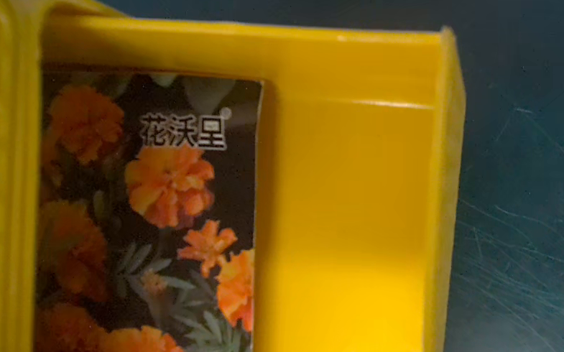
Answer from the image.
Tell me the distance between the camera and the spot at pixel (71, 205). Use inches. 7.3 inches
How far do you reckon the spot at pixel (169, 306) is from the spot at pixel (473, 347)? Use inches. 5.1 inches
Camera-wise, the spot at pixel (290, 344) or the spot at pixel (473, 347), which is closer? The spot at pixel (290, 344)
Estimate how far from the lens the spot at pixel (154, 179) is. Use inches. 6.9 inches
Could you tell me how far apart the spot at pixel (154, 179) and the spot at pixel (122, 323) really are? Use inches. 1.8 inches
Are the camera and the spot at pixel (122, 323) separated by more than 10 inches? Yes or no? No
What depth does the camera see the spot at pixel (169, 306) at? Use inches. 6.8 inches
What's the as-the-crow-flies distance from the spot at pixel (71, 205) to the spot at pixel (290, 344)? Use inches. 3.3 inches
